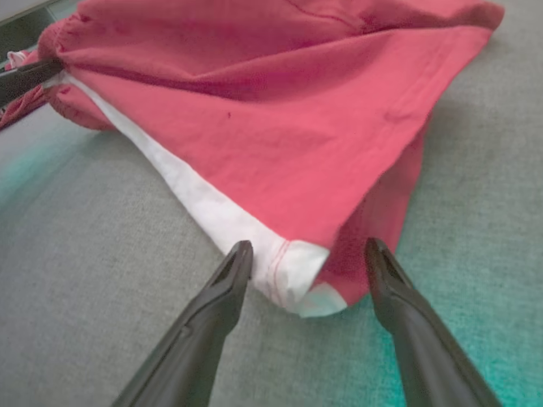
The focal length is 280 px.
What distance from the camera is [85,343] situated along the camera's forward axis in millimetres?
137

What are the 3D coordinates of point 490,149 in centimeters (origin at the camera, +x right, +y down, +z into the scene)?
(10.3, -2.6, 12.1)

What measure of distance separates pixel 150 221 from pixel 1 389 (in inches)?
4.39

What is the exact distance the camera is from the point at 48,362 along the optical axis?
13.9 cm

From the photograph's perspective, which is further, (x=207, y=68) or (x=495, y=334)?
(x=207, y=68)

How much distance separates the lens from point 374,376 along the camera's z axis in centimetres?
8.5

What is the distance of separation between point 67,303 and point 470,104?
24.5 cm

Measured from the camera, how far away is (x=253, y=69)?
20.4cm

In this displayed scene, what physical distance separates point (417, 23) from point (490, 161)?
0.118 m

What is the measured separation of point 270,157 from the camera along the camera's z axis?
0.153 meters

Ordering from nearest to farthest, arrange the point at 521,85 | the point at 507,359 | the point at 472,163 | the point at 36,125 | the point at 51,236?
the point at 507,359, the point at 472,163, the point at 521,85, the point at 51,236, the point at 36,125

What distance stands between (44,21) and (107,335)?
2.349 meters

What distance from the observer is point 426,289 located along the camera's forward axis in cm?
9.4

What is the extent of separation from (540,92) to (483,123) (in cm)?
4.3

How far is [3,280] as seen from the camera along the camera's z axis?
19.0 centimetres

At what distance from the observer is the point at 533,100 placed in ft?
0.438

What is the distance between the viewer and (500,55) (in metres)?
0.171

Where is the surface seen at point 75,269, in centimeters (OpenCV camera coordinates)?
(-11.2, 3.8, 16.9)

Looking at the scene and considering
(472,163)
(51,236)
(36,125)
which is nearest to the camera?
(472,163)

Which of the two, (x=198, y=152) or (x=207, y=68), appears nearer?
(x=198, y=152)

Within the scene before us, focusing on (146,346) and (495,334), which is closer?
(495,334)

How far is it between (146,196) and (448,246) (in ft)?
0.560

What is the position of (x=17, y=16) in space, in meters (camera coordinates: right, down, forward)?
(-1.368, -1.011, 1.643)
